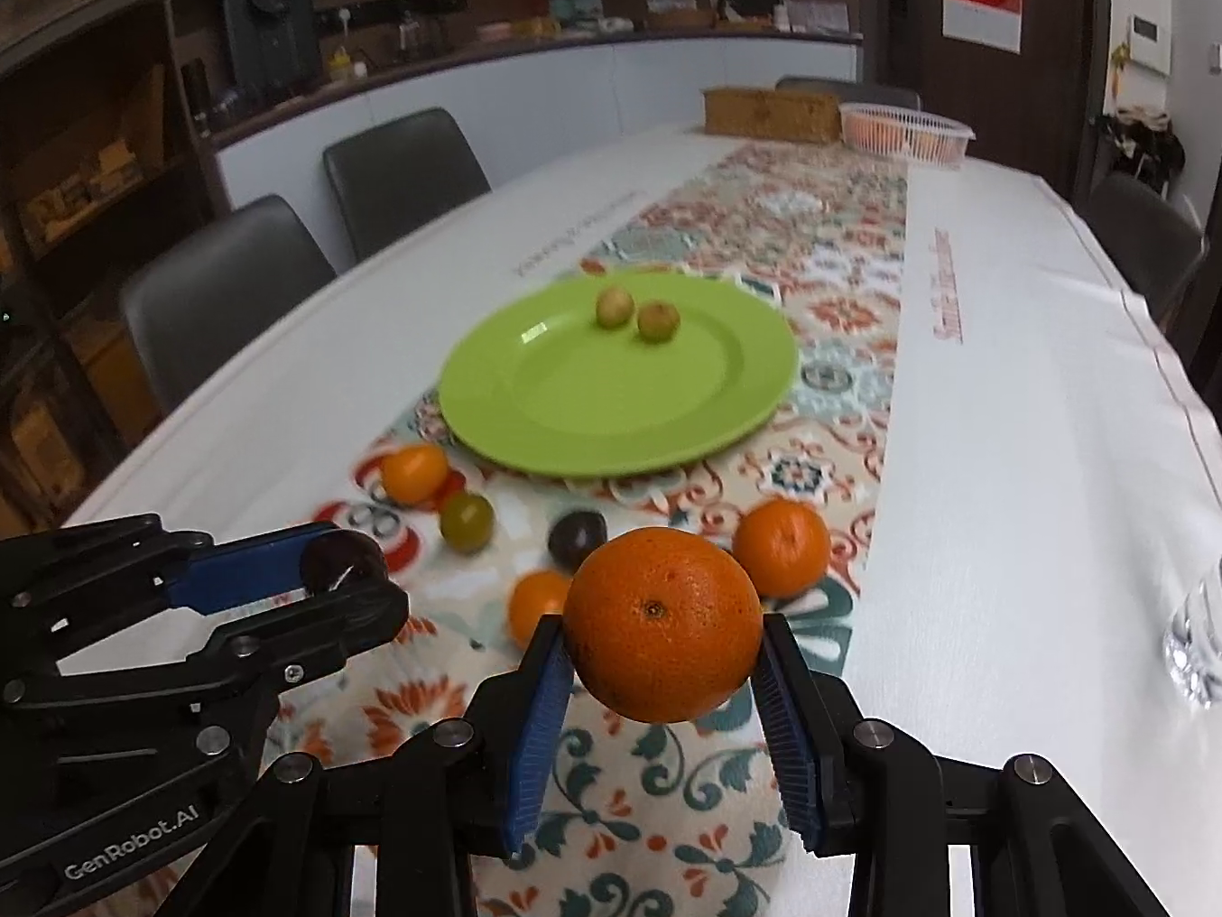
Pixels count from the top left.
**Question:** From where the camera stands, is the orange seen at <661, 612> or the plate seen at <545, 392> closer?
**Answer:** Closer: the orange

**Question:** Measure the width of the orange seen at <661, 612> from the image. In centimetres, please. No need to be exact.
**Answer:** That'd be about 4 cm.

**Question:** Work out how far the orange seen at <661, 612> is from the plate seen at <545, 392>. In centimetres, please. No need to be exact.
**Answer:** Roughly 25 cm.

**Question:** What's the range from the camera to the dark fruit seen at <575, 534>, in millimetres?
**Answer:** I'd estimate 229 mm.

